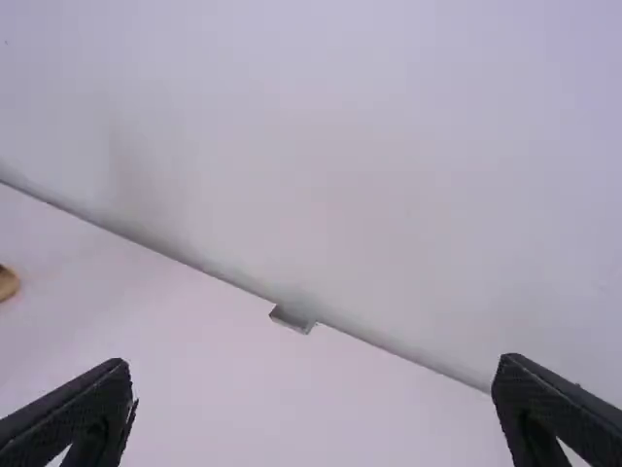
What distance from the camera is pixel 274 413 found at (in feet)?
1.43

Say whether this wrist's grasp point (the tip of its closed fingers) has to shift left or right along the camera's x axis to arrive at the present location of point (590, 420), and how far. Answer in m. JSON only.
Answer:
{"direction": "right", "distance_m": 0.046}

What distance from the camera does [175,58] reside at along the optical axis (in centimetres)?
48.7

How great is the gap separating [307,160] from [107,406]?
16.21 inches

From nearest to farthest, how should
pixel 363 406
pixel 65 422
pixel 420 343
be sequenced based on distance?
pixel 65 422 → pixel 363 406 → pixel 420 343

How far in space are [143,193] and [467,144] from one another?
1.663 feet

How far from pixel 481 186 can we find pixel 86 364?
0.50m

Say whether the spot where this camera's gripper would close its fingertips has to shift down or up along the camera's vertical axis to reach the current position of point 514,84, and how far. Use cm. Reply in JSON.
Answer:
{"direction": "up", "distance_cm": 17.5}

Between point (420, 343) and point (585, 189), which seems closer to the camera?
point (585, 189)

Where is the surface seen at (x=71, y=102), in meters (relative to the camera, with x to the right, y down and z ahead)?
(-0.390, -0.219, 0.611)

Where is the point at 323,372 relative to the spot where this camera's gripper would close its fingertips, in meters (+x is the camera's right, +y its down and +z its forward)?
(0.013, 0.137, 0.393)

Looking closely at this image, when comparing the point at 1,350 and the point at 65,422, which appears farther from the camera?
the point at 1,350

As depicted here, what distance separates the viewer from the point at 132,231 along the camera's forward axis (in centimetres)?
69.8

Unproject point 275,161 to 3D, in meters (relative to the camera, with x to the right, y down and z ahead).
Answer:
(-0.047, -0.099, 0.493)

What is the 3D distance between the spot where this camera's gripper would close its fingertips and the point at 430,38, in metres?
0.36

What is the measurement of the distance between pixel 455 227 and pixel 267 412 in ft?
0.98

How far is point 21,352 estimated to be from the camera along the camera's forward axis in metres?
0.46

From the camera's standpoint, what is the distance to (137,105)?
0.55 metres

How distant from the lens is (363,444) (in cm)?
41.6

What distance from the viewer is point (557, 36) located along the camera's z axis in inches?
12.50

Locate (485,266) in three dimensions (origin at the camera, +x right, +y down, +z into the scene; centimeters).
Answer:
(19.8, 3.2, 43.4)

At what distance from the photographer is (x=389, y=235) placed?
471mm

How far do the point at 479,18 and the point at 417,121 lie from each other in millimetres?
102

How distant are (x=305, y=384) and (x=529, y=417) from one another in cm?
41.8

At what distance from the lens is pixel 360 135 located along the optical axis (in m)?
0.43

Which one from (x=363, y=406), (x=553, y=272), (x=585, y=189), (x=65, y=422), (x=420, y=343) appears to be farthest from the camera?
(x=420, y=343)

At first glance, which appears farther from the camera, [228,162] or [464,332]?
[228,162]
